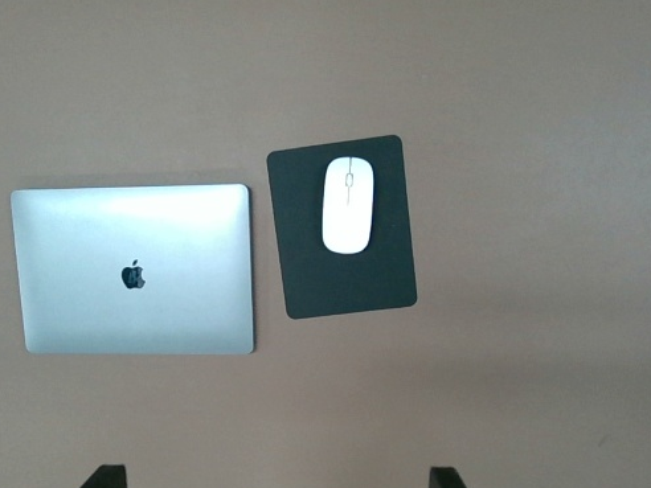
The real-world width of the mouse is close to 2.3 inches.
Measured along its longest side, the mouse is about 4.5 inches.
